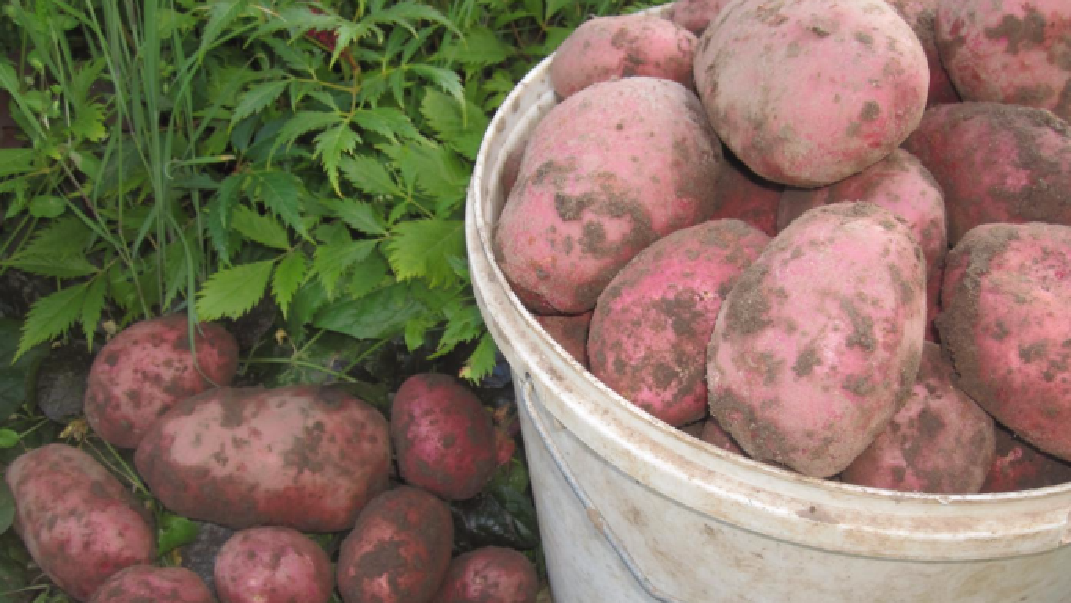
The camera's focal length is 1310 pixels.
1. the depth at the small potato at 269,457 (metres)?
0.627
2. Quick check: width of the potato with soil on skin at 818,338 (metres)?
0.071
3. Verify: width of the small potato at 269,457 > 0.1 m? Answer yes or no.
no
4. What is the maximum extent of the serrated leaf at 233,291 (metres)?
0.046
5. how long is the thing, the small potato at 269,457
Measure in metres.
0.122
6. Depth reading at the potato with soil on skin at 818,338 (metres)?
0.452
